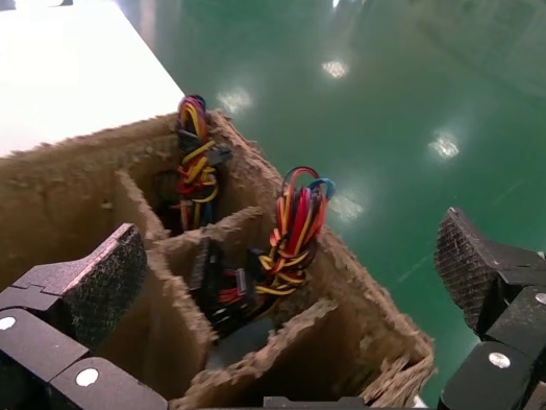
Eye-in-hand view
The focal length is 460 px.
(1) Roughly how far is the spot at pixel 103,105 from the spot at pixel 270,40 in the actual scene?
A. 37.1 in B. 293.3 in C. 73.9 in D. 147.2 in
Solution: C.
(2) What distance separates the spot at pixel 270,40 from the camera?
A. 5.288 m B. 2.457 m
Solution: B.
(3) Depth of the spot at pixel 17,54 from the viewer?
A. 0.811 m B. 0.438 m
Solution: A.
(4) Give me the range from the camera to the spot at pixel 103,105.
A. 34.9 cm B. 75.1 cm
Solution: B.
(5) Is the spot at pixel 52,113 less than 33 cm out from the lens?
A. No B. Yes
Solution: A.
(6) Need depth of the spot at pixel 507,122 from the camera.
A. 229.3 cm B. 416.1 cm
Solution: A.
